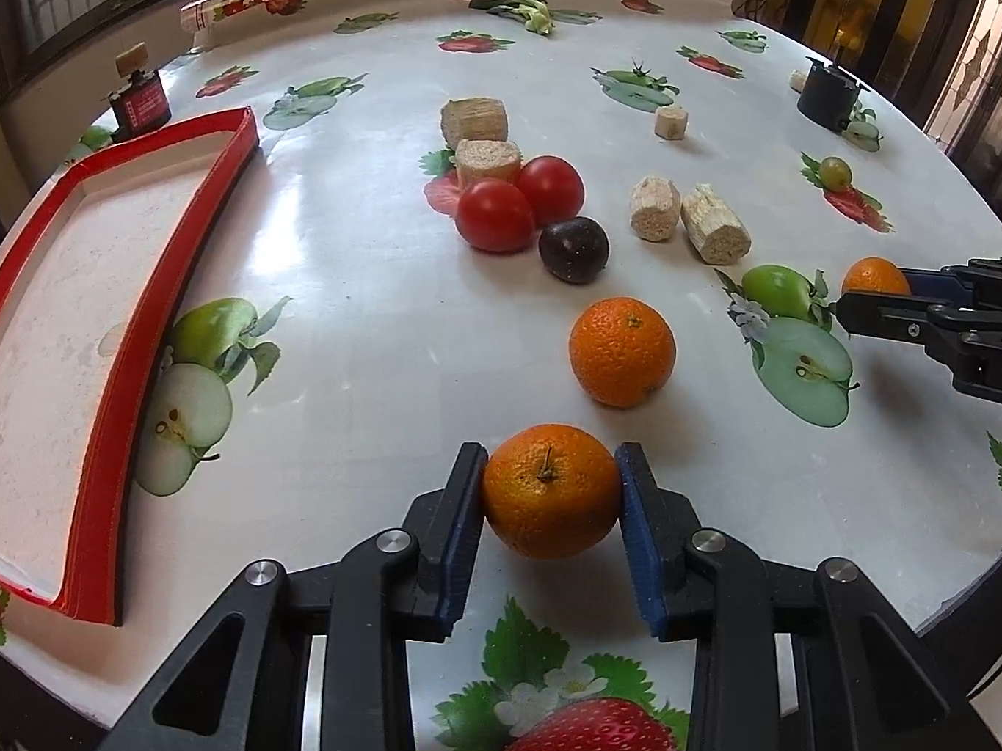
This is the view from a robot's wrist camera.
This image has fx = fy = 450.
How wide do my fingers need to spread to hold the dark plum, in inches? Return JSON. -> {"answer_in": 1.1}
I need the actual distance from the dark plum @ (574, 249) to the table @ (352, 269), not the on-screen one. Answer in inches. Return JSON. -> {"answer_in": 3.8}
